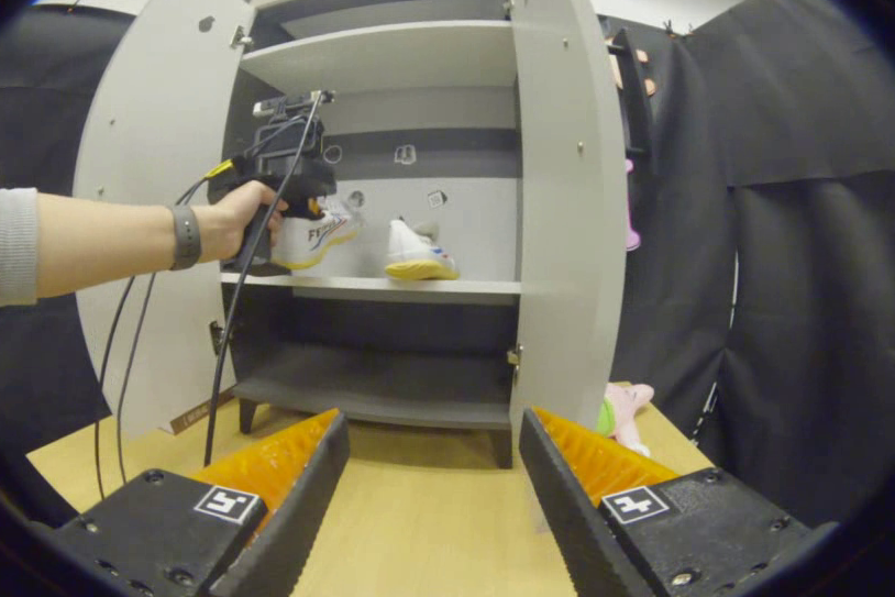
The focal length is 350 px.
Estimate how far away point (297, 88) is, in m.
0.598
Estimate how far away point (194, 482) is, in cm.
6.6
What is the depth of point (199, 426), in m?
0.510
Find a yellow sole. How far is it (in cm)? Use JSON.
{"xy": [415, 269], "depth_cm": 42.0}
